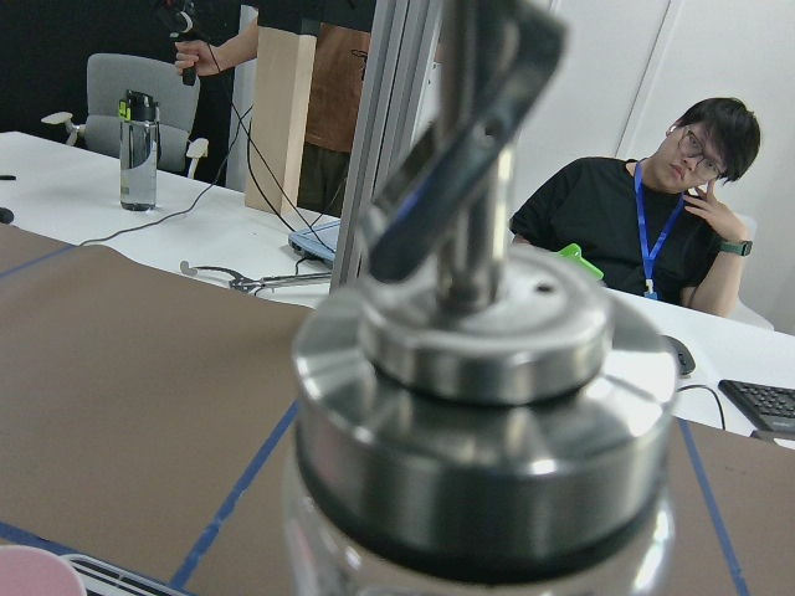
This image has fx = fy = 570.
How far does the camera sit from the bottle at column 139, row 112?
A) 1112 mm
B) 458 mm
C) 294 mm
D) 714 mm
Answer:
A)
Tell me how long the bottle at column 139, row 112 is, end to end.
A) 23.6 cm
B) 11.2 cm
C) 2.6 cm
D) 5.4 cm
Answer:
A)
